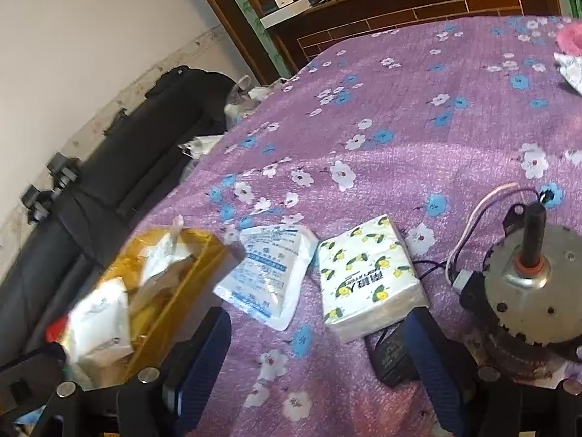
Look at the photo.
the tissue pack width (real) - 2.1 inches
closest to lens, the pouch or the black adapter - the black adapter
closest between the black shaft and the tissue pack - the black shaft
